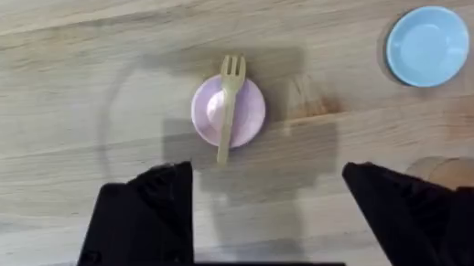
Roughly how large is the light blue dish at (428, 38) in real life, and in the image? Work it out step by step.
Actual size ~ 8.0 cm
Edge pixels: (386, 46), (468, 46)
Apparent size = 468 - 386 = 82 px
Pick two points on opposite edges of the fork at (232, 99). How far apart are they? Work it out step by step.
Actual size ~ 9.5 cm
Edge pixels: (230, 145), (234, 55)
Apparent size = sqrt((234 - 230)**2 + (145 - 55)**2) = 90 px
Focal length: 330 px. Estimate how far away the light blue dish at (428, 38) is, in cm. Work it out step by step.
Distance = focal length * actual size / apparent size = 330 * 8.0 / 82 = 32.2 cm
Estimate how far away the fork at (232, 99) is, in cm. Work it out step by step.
Distance = focal length * actual size / apparent size = 330 * 9.5 / 90 = 34.8 cm
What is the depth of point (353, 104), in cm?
36.0
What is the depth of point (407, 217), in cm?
15.8
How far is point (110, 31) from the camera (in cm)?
36.5
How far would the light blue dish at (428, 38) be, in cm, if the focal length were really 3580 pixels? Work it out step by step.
Distance = focal length * actual size / apparent size = 3580 * 8.0 / 82 = 349.3 cm
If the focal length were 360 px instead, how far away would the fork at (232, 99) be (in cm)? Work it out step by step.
Distance = focal length * actual size / apparent size = 360 * 9.5 / 90 = 38.0 cm
